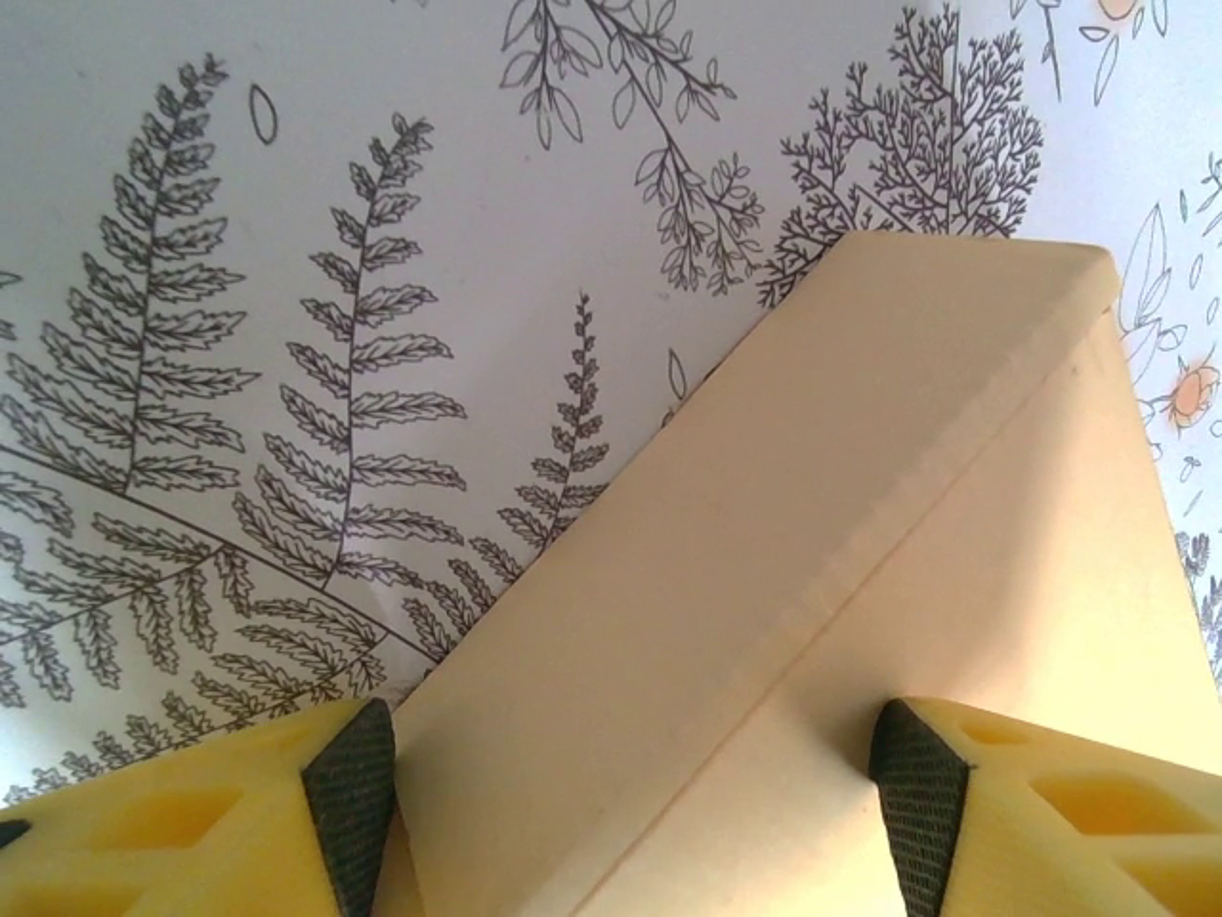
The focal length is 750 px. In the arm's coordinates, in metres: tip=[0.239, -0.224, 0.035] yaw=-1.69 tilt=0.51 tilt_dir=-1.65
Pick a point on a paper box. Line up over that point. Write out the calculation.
Paper box: pixel (764, 633)
Going straight down, the gripper lands at: (631, 731)
Gap right in the image ~ 0.007 m
Gap up in the image ~ 0.023 m
Image right, in the arm's axes = (cos(yaw), sin(yaw)) = (cos(-1.69), sin(-1.69)) = (-0.119, -0.993)
Image up, in the arm's axes = (-sin(yaw), cos(yaw)) = (0.993, -0.119)
Move = gap right * image right + gap up * image up = 0.007 * (-0.119, -0.993) + 0.023 * (0.993, -0.119) = (0.022, -0.010) m
Goal = tip + move = (0.239, -0.224) + (0.022, -0.010) = (0.261, -0.234) m
Length of the move = sqrt(0.022**2 + (-0.010)**2) = 0.024 m
Lined up to begin with (within 0.02 m)? 0.024 >= 0.02, so no
